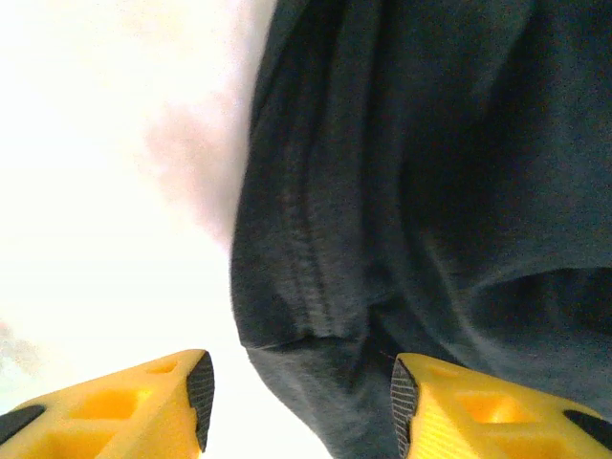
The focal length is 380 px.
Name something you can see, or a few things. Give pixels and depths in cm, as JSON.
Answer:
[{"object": "table", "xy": [96, 143], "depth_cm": 11.0}, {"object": "black t-shirt", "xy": [430, 191], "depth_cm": 12.3}]

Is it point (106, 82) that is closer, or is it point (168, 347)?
point (106, 82)

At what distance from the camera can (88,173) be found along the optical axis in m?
0.11

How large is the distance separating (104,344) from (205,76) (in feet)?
0.34

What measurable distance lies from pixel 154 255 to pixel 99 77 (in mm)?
57

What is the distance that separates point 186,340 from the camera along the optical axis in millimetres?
146

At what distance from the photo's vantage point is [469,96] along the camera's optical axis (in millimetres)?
114

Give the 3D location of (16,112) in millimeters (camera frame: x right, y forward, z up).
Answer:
(-78, 102, 33)

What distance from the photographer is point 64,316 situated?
0.13 metres

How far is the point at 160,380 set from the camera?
74 mm

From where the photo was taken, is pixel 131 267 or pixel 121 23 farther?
pixel 131 267

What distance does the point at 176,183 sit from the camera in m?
0.12

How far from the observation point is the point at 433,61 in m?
0.11

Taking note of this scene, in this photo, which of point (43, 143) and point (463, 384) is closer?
point (463, 384)

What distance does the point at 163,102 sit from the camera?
0.359ft

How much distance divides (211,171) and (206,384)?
6.4cm

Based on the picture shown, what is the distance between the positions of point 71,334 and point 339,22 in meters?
0.14

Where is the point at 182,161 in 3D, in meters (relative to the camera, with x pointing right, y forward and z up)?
(-0.037, 0.117, 0.022)
